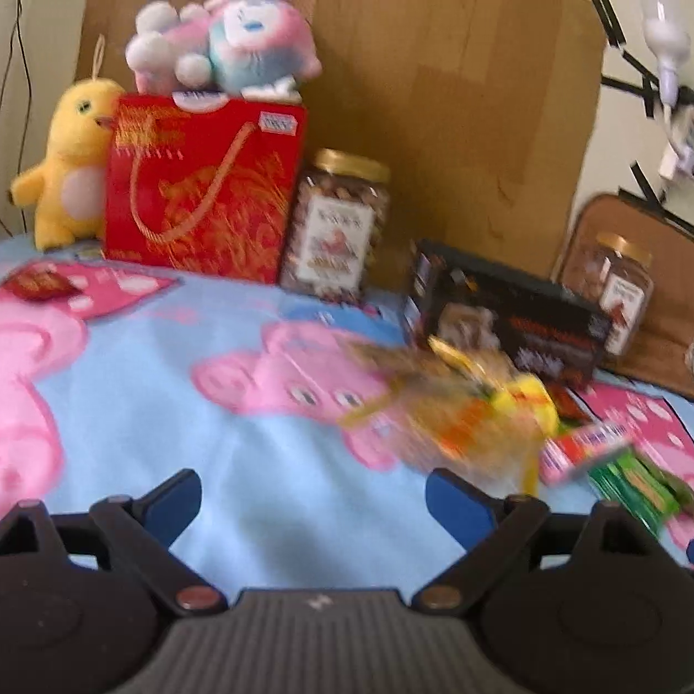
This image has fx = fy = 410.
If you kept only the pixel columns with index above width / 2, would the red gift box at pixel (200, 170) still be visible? no
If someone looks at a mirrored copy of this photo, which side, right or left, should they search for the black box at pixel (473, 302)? left
